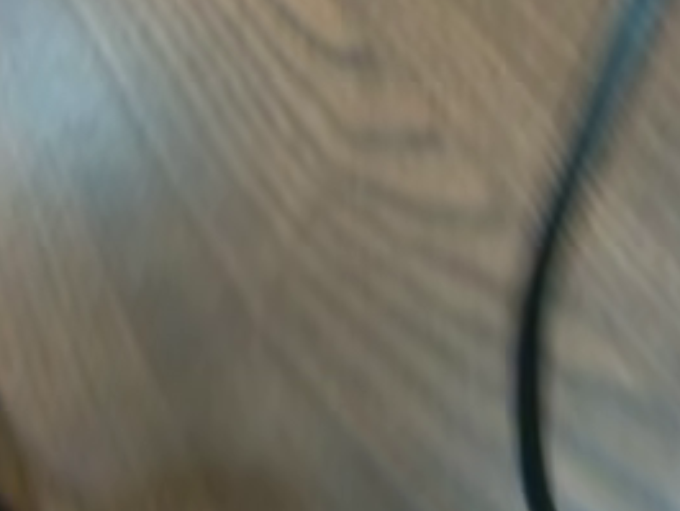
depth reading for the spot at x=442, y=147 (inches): 9.4
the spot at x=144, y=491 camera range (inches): 10.5
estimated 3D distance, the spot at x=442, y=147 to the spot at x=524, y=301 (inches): 2.0
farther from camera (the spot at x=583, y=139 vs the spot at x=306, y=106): spot at x=306, y=106
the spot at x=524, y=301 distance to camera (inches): 8.6
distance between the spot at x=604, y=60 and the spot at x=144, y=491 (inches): 7.5
